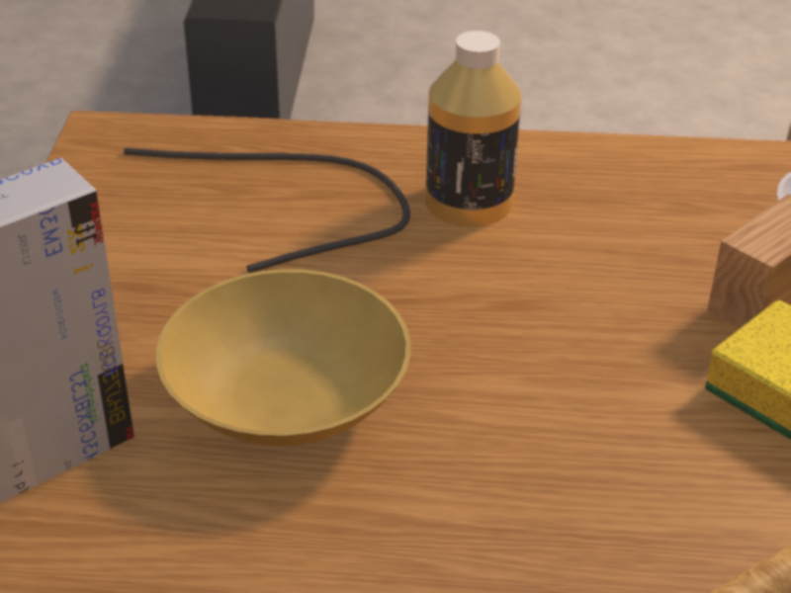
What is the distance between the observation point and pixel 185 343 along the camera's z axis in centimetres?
81.6

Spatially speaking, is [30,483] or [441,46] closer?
[30,483]

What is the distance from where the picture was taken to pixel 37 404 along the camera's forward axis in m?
0.727

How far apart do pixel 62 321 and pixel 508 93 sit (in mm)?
362

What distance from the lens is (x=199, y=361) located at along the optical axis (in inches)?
32.27

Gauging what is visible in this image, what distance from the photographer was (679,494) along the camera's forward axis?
0.759 meters

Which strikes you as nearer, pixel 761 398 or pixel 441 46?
pixel 761 398

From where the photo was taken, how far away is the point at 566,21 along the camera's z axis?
2.785m

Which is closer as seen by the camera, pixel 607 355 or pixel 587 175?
pixel 607 355

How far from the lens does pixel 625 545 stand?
0.729 metres

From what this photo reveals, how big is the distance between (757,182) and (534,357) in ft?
0.912

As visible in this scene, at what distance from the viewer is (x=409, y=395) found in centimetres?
82.2

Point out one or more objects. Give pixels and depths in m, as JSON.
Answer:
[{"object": "bowl", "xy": [283, 356], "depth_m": 0.843}, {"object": "block", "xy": [753, 266], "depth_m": 0.845}]

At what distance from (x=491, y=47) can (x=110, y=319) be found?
33.3 centimetres

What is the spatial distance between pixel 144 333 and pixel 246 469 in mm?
144

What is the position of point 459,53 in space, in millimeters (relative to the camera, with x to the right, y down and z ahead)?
(43, -165, 904)

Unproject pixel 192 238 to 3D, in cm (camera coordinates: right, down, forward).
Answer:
(-14.5, -4.1, 94.8)

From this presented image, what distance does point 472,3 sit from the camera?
284.5cm
